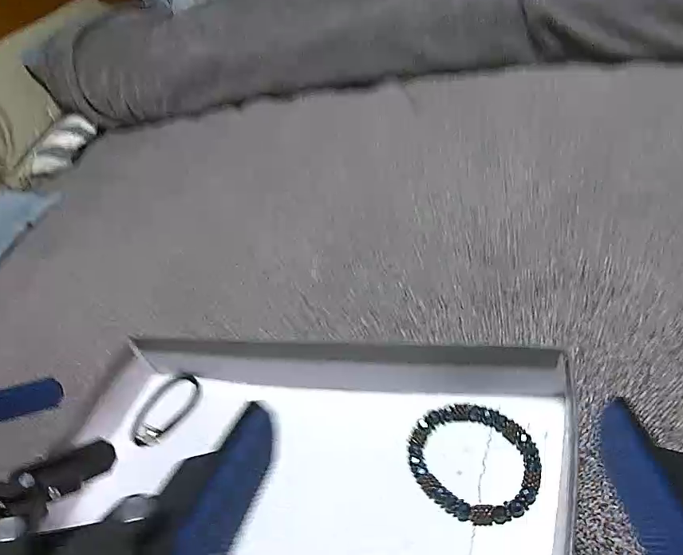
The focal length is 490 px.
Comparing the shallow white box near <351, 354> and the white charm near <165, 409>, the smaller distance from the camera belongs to the shallow white box.
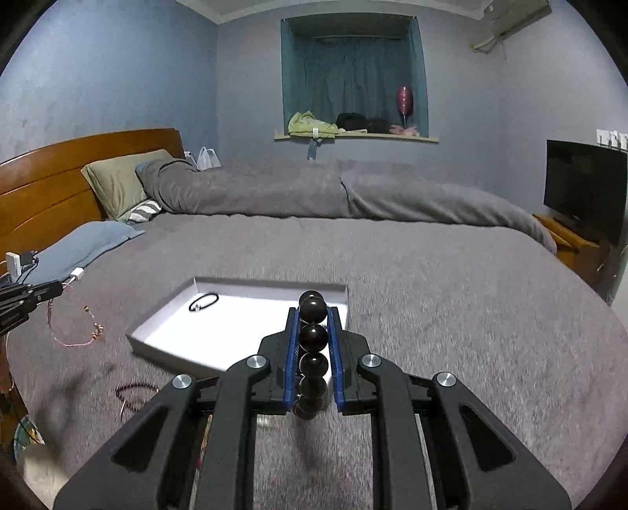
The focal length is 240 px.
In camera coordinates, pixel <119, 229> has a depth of 74 centimetres.
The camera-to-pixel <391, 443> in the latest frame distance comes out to 4 centimetres.
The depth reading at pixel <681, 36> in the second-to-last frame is 43 centimetres.
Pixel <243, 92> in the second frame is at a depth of 203 centimetres.
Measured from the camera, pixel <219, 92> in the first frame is 79 centimetres away.
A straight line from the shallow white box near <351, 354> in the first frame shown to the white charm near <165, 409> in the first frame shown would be 15 centimetres long.
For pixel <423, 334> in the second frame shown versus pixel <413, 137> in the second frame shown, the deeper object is pixel <413, 137> in the second frame shown.
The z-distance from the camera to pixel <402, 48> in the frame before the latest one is 61 centimetres.
